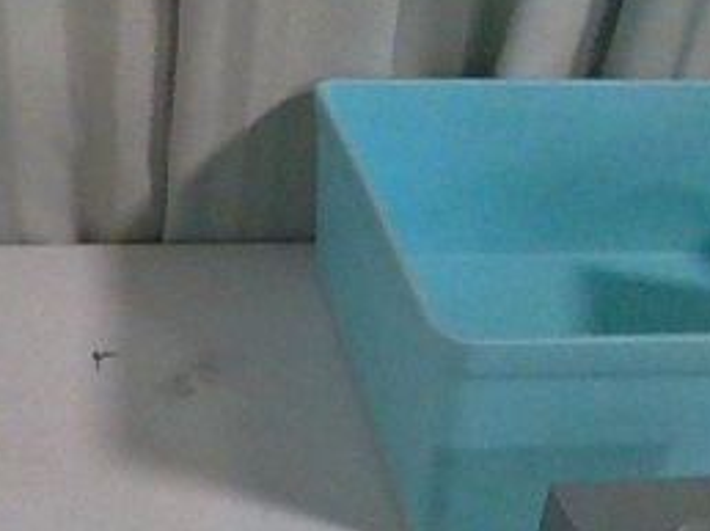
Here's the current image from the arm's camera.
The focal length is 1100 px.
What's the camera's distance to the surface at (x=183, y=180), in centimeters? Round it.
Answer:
58 centimeters
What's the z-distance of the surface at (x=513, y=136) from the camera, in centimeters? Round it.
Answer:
60 centimeters
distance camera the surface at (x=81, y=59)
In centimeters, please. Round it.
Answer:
53 centimeters
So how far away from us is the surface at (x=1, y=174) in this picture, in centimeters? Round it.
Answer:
56 centimeters
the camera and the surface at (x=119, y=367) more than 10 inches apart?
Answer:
yes
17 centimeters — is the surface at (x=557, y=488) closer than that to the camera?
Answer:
no
